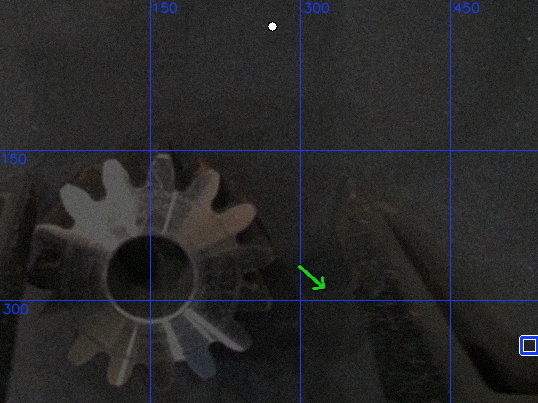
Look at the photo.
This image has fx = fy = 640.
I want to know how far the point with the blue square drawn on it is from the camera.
The point with the blue square drawn on it has a depth from the camera of 0.093 m.
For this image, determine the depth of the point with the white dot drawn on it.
Measured from the camera, the point with the white dot drawn on it is 0.129 m away.
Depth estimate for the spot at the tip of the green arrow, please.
The camera sees the spot at the tip of the green arrow at a depth of 0.141 m.
